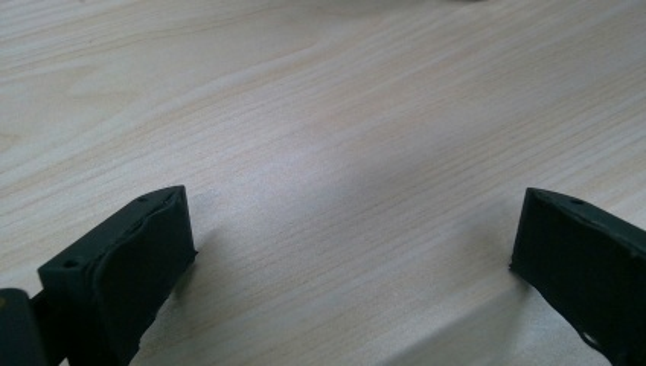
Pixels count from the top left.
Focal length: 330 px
Of pixel (x=358, y=133) and pixel (x=323, y=17), which sits deeper in the scene? Pixel (x=323, y=17).
From the camera's point of view, is pixel (x=29, y=183) more than 66 mm away? Yes.
How far are pixel (x=372, y=231) and pixel (x=358, y=133) from each other? 36 mm.
Is pixel (x=372, y=231) nearer the camera than pixel (x=491, y=87) is? Yes.
the depth at pixel (x=331, y=125)? 120 mm.
Need depth of pixel (x=136, y=156) from the camera. 115 mm.
